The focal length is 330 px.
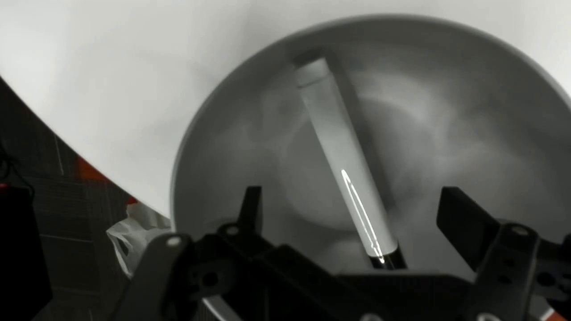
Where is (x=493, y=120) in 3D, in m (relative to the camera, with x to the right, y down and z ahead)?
(0.098, -0.020, 0.156)

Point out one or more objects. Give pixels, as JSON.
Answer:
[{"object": "marker", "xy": [344, 152]}]

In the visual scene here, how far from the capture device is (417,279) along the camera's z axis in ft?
0.306

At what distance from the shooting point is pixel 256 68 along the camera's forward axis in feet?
0.423

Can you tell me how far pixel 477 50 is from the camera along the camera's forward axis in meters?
0.120

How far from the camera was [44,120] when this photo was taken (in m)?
0.197

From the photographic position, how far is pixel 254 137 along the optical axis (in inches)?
6.47

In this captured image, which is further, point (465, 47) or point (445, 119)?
point (445, 119)

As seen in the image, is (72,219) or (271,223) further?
(72,219)

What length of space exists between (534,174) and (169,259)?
0.530 feet

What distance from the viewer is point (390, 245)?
17.7 centimetres

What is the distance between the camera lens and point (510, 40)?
16.4 cm

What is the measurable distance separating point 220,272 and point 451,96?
13.6 centimetres

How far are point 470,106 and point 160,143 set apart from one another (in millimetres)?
171

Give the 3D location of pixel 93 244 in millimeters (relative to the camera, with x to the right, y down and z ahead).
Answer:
(-690, 294, 1160)

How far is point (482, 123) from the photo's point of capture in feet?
0.533

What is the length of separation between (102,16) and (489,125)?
205 mm

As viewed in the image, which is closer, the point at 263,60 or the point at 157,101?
the point at 263,60
